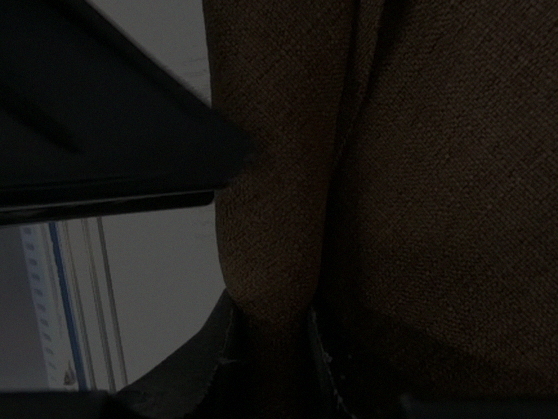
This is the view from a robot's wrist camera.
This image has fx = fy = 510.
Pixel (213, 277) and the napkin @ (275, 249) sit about 2.9 inches from each other.
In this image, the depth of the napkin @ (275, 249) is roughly 4.8 inches.
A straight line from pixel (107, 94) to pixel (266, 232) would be 1.8 inches long.
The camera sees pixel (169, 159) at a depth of 4.0 inches.
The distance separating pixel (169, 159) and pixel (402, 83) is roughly 2.1 inches.
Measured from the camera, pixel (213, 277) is 7.5 inches away.
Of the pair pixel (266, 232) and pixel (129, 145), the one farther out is pixel (266, 232).
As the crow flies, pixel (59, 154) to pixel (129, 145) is 0.5 inches.
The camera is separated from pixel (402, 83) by 4.4 inches.
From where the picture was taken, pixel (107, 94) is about 3.9 inches away.
